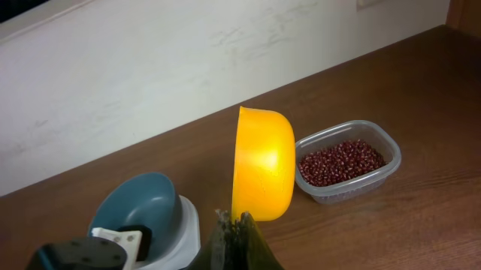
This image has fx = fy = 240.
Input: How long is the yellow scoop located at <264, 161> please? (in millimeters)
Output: 54 millimeters
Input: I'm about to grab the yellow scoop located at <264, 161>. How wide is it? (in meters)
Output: 0.029 meters
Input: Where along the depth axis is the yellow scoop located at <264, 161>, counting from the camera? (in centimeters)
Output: 10.8 centimeters
